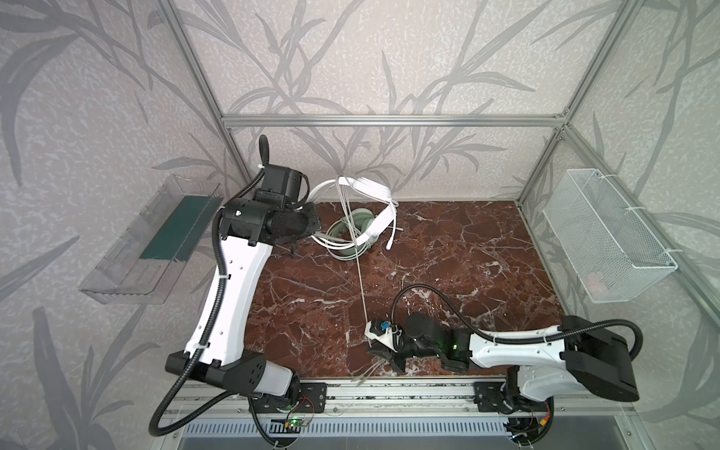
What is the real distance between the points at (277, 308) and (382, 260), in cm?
39.9
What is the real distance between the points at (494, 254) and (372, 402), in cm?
66.9
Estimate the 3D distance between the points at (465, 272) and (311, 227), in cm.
64.6
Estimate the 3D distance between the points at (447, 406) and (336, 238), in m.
0.545
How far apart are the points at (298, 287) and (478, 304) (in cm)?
62.4
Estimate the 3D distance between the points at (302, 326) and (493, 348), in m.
0.588
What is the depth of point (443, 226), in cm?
114.6
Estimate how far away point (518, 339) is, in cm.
51.1
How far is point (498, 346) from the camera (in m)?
0.532
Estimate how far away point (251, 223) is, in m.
0.419
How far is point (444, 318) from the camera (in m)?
0.901
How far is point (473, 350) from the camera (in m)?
0.563
